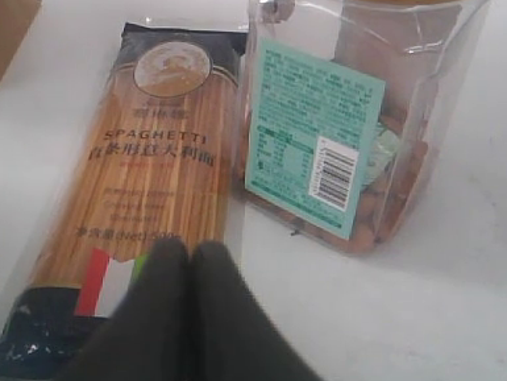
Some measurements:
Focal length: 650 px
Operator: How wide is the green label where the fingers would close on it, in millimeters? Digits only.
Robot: 64
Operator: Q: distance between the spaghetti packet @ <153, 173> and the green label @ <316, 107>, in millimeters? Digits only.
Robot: 97
